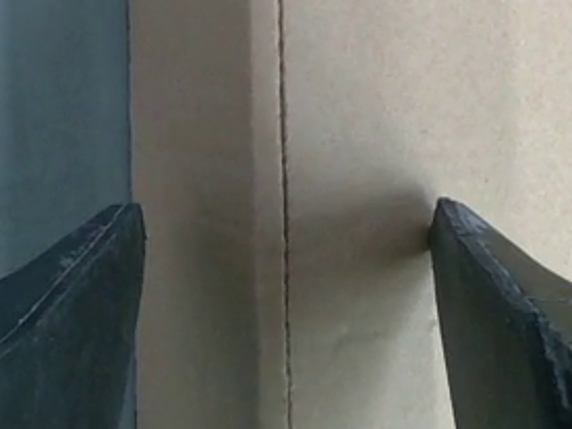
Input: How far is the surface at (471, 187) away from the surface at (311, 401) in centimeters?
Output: 5.1
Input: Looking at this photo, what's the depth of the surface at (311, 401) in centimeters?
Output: 14.5
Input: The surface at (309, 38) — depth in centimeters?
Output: 13.6
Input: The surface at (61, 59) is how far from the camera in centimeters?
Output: 17.1
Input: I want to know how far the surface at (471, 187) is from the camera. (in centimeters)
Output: 15.8
